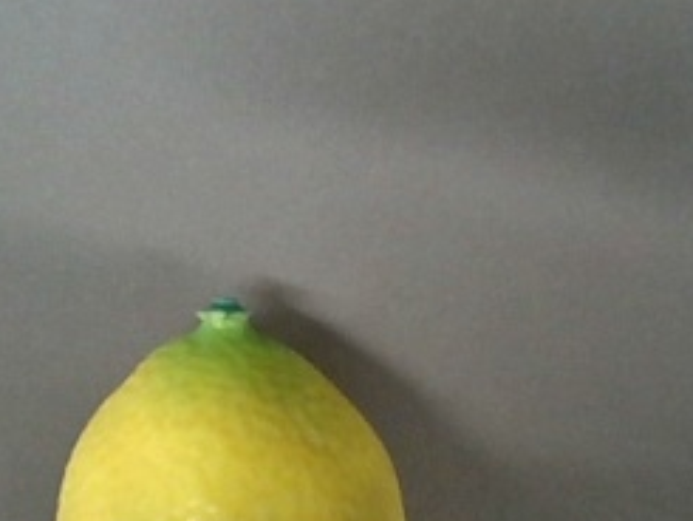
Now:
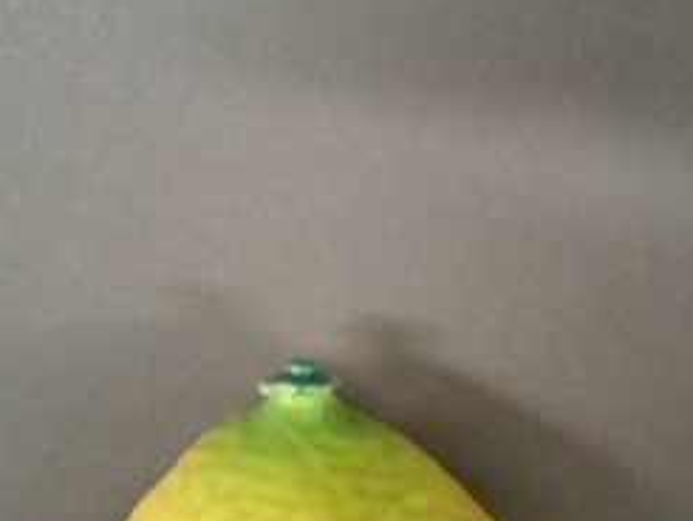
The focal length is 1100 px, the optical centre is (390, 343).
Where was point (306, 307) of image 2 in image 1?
[230, 234]
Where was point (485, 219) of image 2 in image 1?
[370, 174]
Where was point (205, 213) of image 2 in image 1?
[156, 156]
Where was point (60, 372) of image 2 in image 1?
[28, 275]
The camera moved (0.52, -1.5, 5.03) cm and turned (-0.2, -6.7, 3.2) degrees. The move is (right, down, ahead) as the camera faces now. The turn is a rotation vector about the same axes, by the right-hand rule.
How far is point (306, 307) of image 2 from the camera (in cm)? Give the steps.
Match in image 1: (230, 234)
Lens distortion: small
With the camera's turn undone = (230, 234) rotated by (0.2, 6.7, -3.2) degrees = (354, 237)
Disparity in y = 237 - 307 = -70 px
Pixels from centre = 237 - 343 = -106 px
Depth = (focal length * move down - pixels from centre * move ahead) / disparity = (1100 * (-1.5) - (-106) * 5.03) / (-70) = (-1650 - (-533.18)) / (-70) = -1116.82 / (-70) = 16.0 cm
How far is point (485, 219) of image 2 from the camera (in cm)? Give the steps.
Match in image 1: (370, 174)
Lens distortion: small
With the camera's turn undone = (370, 174) rotated by (0.2, 6.7, -3.2) degrees = (489, 167)
Disparity in y = 167 - 219 = -52 px
Pixels from centre = 167 - 343 = -176 px
Depth = (focal length * move down - pixels from centre * move ahead) / disparity = (1100 * (-1.5) - (-176) * 5.03) / (-52) = (-1650 - (-885.28)) / (-52) = -764.72 / (-52) = 14.7 cm
